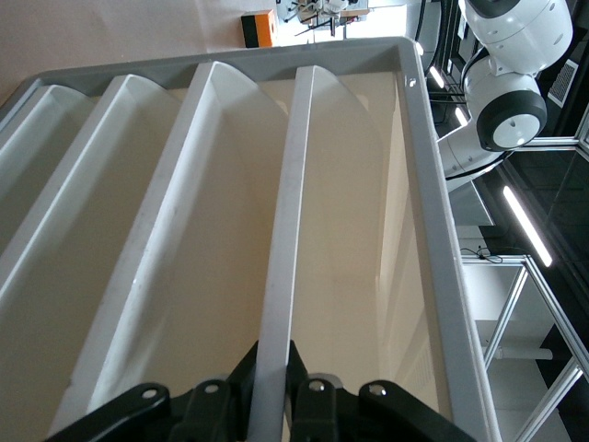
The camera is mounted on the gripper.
larger camera distance the drawer seen at <285, 212> or the point at <321, 87> ... the point at <321, 87>
the point at <237, 203> depth estimate ... 27.6 cm
proximity winner the point at <102, 281> vs the point at <147, 228> ... the point at <147, 228>
the point at <104, 280> depth ... 21.4 cm
the point at <383, 135> depth value ... 27.2 cm
the point at <232, 206> depth ... 26.5 cm
the point at <383, 135> distance from the drawer seen at <285, 212> ... 13.8 cm
